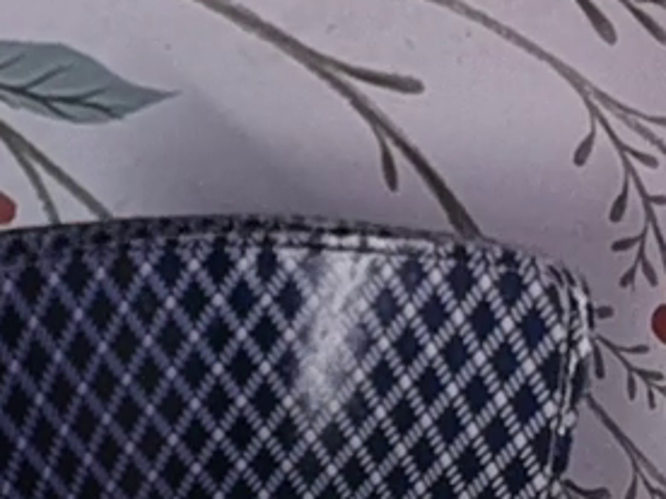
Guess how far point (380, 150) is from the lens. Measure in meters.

Approx. 0.090 m.

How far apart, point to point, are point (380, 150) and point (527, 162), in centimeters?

Approx. 1.7 cm.

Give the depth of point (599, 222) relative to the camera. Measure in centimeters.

Approx. 9.4 cm.

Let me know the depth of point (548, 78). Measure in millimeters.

Approx. 91 mm.

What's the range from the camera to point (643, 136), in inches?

Approx. 3.6 in.

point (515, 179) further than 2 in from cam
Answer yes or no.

Yes.

